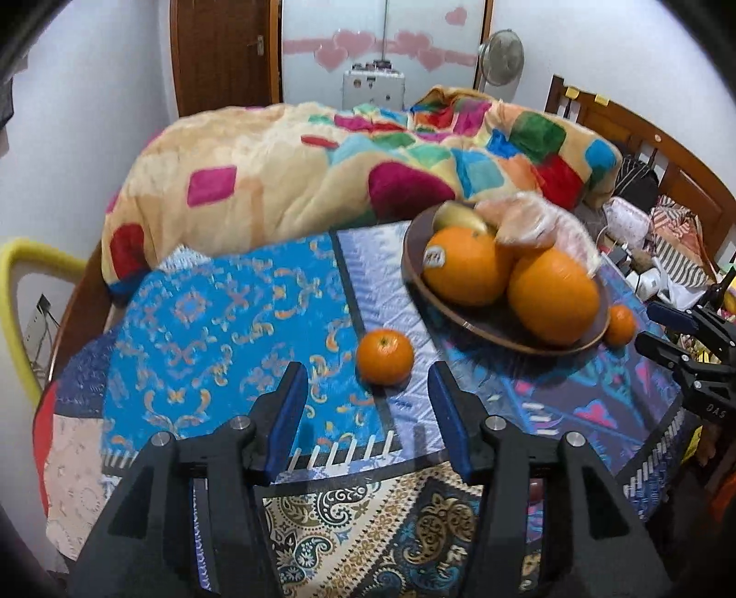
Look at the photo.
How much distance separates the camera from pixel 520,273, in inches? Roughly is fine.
6 in.
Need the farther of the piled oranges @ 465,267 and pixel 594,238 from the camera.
Pixel 594,238.
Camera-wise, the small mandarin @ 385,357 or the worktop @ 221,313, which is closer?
The small mandarin.
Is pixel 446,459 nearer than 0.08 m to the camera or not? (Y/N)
N.
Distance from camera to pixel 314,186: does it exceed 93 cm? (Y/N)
N.
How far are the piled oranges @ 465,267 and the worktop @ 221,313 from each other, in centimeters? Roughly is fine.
18 cm.
